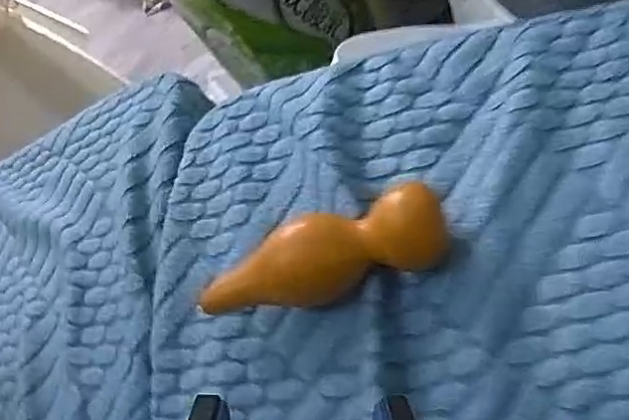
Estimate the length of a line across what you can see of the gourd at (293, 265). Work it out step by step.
Real size: about 8.6 cm
Edge pixels: (198, 296), (446, 218)
Apparent size = sqrt((446 - 198)^2 + (296 - 218)^2) = 260 px
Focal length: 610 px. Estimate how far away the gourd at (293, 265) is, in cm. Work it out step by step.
Distance from the camera = focal length * real size / apparent size = 610 * 8.6 / 260 = 20.2 cm
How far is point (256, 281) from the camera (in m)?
0.20
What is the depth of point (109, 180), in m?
0.29
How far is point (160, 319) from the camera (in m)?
0.23
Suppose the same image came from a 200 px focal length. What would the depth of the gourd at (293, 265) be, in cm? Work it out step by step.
Distance from the camera = focal length * real size / apparent size = 200 * 8.6 / 260 = 6.6 cm
